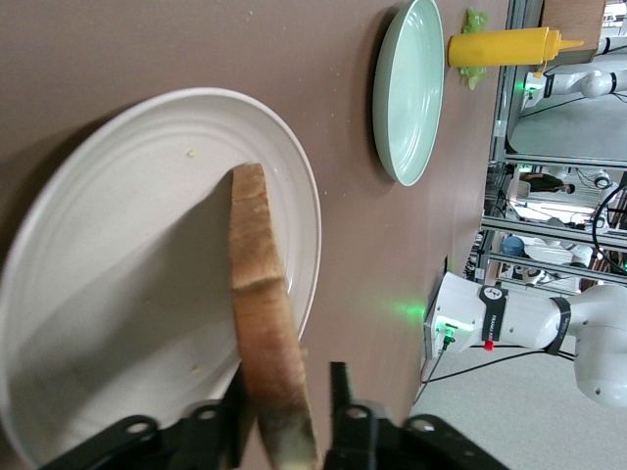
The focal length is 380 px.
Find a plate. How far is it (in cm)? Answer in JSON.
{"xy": [119, 330], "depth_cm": 17.3}
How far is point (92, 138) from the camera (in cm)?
14.8
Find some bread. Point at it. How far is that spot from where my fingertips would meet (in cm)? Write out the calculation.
Where the fingertips would meet: pixel (292, 382), depth ≈ 16.4 cm
Bread: pixel (272, 367), depth ≈ 12.8 cm
Forward = object depth - fingertip depth = 12.8 - 16.4 = -3.6 cm
Right of the fingertips ≈ -0.4 cm
Down from the fingertips ≈ -1.9 cm
Straight-line distance = sqrt(forward^2 + right^2 + down^2) = sqrt((-3.6)^2 + (-0.4)^2 + (-1.9)^2) = 4.1 cm
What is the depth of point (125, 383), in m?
0.180
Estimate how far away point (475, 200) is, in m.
1.276
